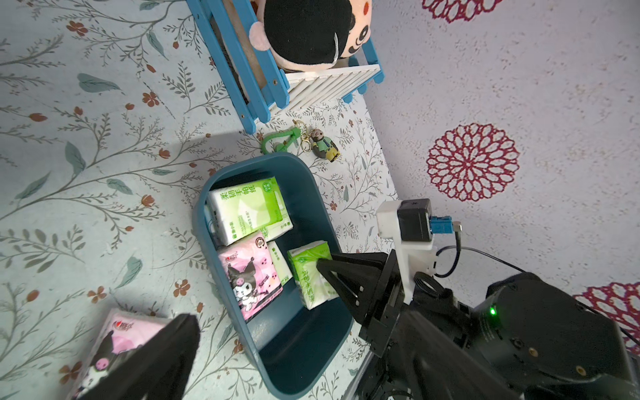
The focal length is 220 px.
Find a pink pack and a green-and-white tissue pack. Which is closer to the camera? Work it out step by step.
Pink pack: pixel (245, 259), depth ≈ 23.6 cm
Green-and-white tissue pack: pixel (316, 289), depth ≈ 28.6 cm
Compare the depths: 23.6 < 28.6
Closer to the camera: pink pack
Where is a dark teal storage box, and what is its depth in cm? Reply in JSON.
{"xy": [292, 339], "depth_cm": 30.8}
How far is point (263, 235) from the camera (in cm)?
25.8
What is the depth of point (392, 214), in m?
0.22
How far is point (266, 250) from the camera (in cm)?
25.1
